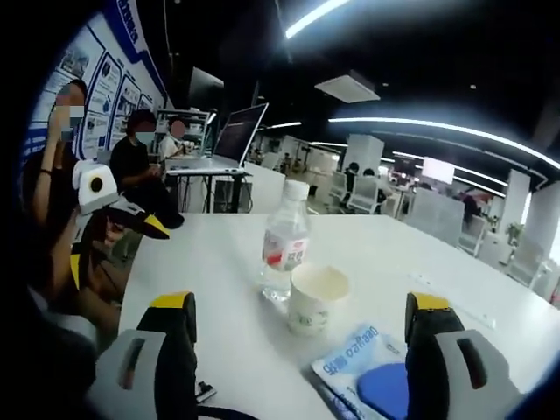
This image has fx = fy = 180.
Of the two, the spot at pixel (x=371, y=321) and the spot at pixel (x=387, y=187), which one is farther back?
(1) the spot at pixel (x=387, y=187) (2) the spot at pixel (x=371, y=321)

(1) the spot at pixel (x=387, y=187)

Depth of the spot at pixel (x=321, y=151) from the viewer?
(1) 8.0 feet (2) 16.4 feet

(2) 16.4 feet

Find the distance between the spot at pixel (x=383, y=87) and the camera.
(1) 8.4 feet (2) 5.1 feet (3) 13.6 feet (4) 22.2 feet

(1) 8.4 feet

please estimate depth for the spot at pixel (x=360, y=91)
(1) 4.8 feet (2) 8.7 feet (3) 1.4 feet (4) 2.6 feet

(2) 8.7 feet

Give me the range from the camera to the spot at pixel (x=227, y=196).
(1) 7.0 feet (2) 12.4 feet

(1) 7.0 feet

